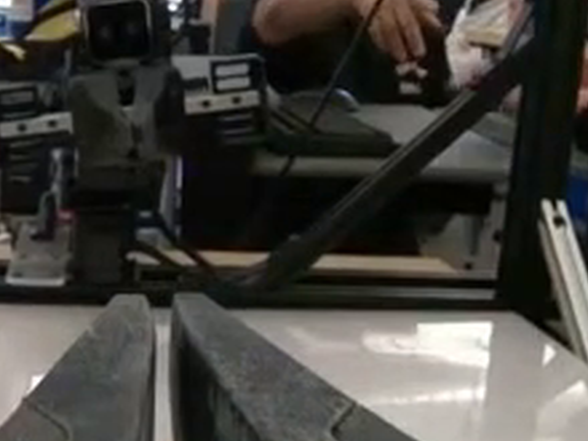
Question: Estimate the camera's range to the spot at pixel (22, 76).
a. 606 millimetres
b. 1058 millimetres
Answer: b. 1058 millimetres

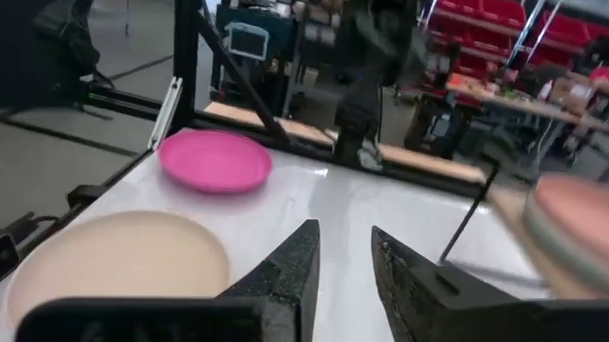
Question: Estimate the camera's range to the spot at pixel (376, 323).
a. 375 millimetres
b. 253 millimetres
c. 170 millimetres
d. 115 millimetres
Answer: a. 375 millimetres

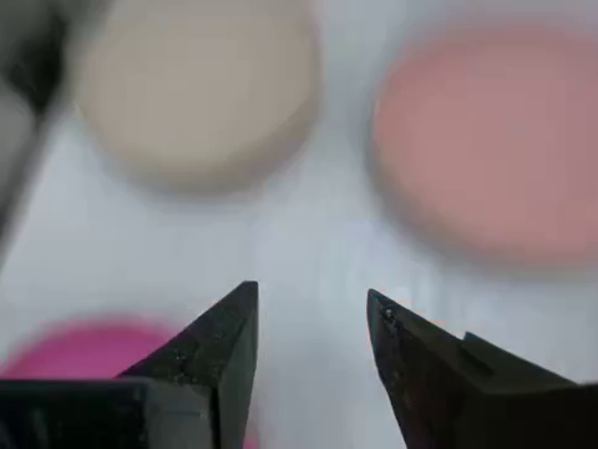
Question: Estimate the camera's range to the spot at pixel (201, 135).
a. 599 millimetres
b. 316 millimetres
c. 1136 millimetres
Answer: b. 316 millimetres

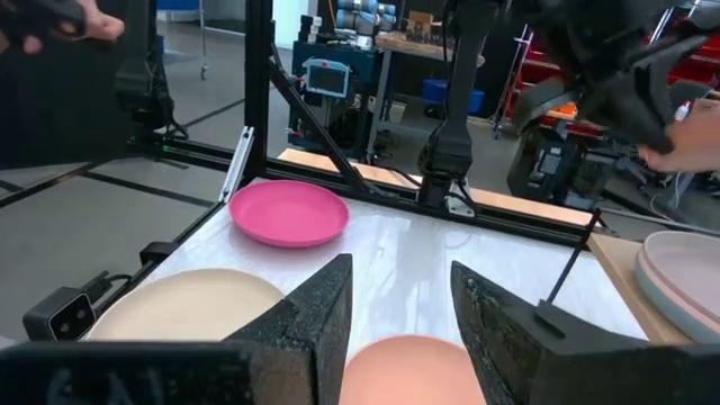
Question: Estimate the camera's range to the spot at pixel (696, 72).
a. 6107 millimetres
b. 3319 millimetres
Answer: b. 3319 millimetres

